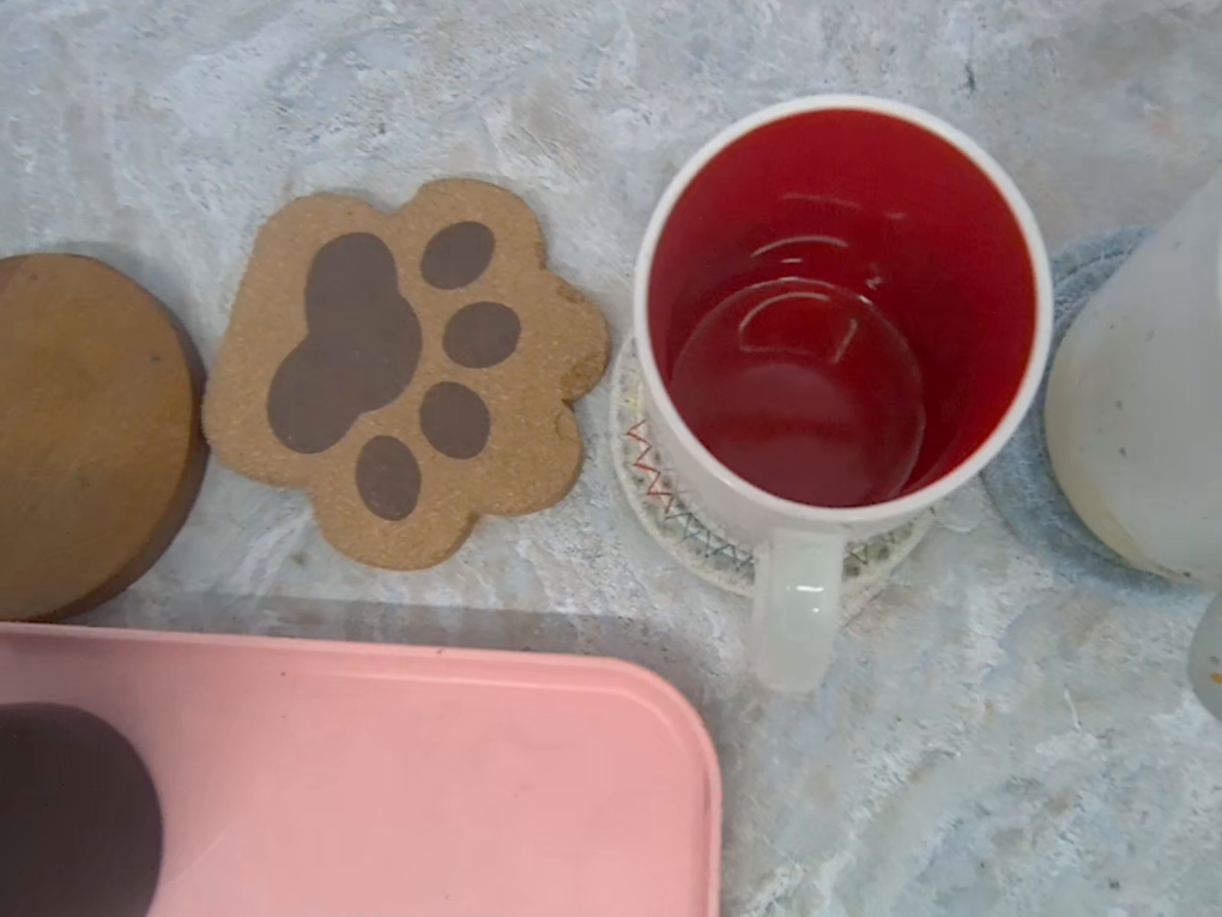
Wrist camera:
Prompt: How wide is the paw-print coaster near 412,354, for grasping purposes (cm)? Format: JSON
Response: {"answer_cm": 11.3}

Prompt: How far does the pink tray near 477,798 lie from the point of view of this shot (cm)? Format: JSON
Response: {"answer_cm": 23.1}

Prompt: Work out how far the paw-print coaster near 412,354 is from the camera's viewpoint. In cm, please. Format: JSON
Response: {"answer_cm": 25.0}

